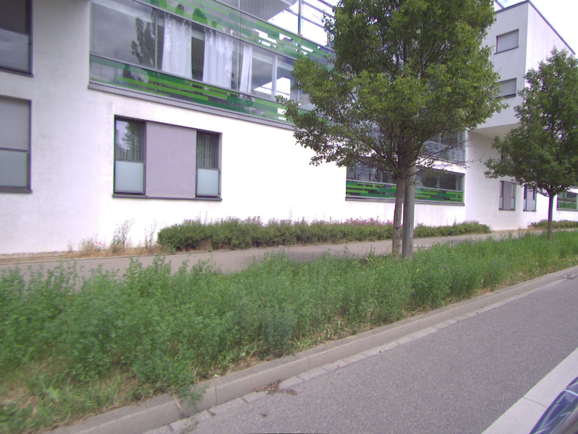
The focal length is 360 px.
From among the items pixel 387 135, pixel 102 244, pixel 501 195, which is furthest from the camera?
pixel 501 195

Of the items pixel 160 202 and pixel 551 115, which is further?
pixel 551 115

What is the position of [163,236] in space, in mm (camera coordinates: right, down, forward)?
(-3604, 533, 10268)

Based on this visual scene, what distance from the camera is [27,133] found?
366 inches

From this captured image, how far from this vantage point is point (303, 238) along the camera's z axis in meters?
13.2

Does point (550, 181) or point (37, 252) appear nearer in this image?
point (37, 252)

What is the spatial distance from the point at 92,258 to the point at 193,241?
272 cm

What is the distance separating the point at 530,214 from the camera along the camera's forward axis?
108 ft

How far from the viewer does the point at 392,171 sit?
785 cm

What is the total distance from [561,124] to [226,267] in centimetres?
1422

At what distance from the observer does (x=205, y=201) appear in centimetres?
1233

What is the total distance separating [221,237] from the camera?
11013 millimetres

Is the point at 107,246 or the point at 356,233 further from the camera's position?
the point at 356,233

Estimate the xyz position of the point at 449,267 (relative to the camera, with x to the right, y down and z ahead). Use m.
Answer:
(2.78, 0.84, 6.24)

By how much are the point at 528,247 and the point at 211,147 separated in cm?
1140

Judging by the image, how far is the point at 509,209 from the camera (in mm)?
29689

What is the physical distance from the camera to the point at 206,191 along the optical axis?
1241 cm

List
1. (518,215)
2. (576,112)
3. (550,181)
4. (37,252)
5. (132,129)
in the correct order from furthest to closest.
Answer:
(518,215), (550,181), (576,112), (132,129), (37,252)

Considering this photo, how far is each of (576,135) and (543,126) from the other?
1.09 metres

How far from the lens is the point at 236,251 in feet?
36.2

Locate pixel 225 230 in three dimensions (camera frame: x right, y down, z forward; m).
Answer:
(-2.05, 0.42, 11.43)

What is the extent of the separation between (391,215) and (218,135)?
34.8 ft

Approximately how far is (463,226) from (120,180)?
18598 mm
